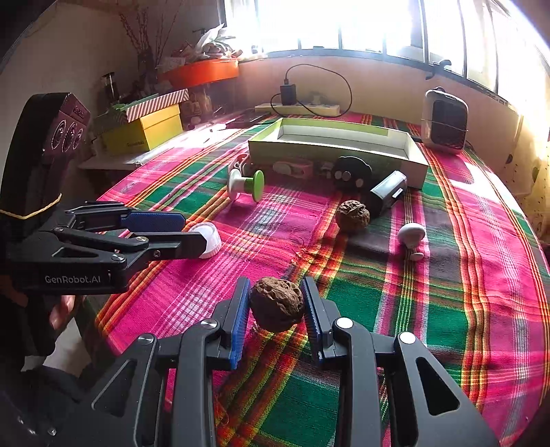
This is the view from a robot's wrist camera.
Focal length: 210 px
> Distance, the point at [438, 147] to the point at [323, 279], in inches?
16.4 inches.
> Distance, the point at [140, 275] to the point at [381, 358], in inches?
7.4 inches.
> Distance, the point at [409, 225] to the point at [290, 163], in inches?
6.2 inches.
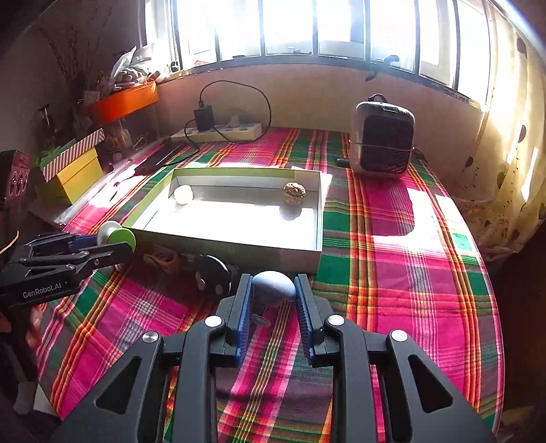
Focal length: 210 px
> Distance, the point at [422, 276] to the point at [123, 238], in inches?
12.3 inches.
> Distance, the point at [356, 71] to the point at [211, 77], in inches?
16.1 inches.
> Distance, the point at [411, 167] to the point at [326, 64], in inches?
13.0 inches.
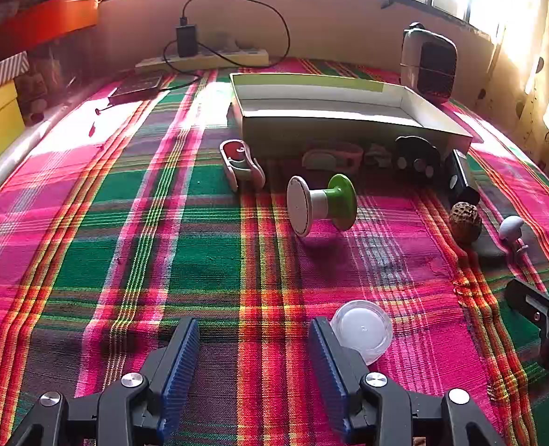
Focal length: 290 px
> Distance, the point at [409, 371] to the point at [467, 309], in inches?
2.3 inches.
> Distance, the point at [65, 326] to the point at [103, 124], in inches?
10.7 inches.
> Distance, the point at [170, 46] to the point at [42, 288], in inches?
21.8 inches.
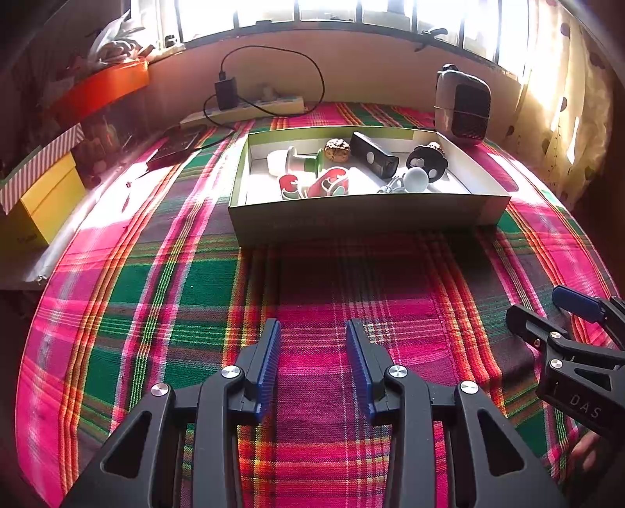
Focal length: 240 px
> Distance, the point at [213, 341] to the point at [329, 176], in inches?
6.3 inches.
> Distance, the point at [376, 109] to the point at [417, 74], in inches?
6.7 inches.
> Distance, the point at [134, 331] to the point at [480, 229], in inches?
11.4 inches.
